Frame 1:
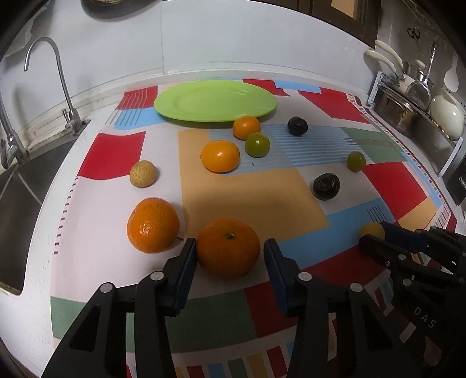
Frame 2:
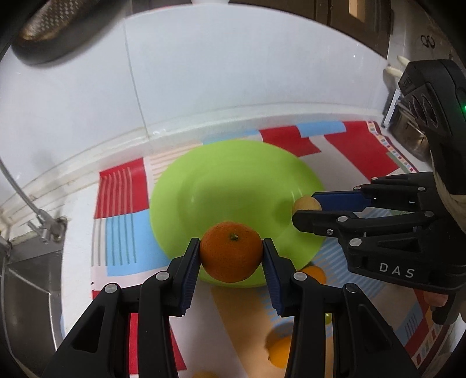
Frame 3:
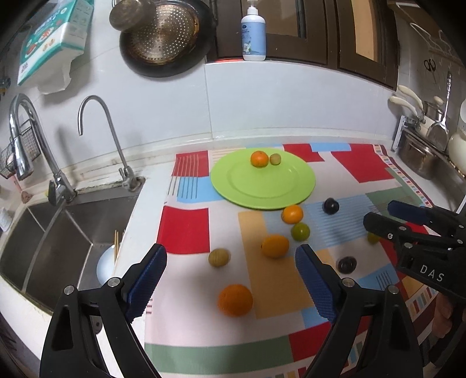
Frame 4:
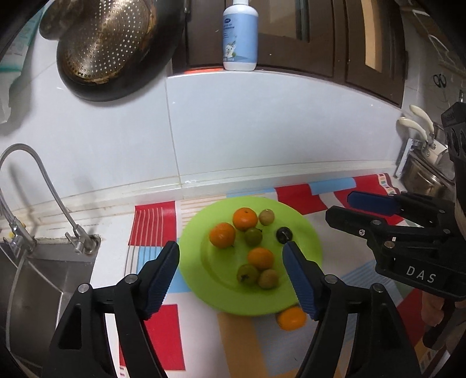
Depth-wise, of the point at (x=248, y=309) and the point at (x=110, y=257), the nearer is the point at (x=248, y=309).
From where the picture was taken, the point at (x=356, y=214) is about 107 mm away.
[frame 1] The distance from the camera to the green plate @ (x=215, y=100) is 292 mm.
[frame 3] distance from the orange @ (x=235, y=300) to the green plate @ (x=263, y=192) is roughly 215 mm
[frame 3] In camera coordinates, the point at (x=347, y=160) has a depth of 422 mm.
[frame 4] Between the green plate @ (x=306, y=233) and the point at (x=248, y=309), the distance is 155 mm.
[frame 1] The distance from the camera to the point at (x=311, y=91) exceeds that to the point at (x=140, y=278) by 291 mm.
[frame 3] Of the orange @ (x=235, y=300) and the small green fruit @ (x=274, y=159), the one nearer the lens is the orange.
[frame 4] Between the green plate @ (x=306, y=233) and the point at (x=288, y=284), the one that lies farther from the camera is the green plate @ (x=306, y=233).
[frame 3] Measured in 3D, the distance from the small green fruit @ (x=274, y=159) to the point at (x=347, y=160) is 231 mm.
